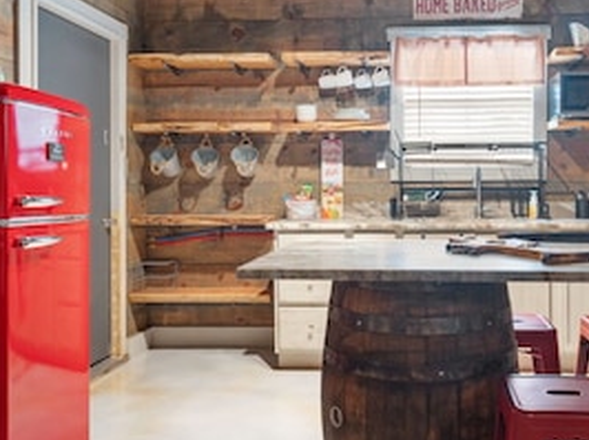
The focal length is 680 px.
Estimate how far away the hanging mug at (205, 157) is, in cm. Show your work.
Opposite edges: (207, 135), (207, 179)
Actual size ~ 30.4 cm
Size in the image = 179 - 135 = 44 px
Depth = focal length * actual size / size in the image = 680 * 30.4 / 44 = 469.8 cm
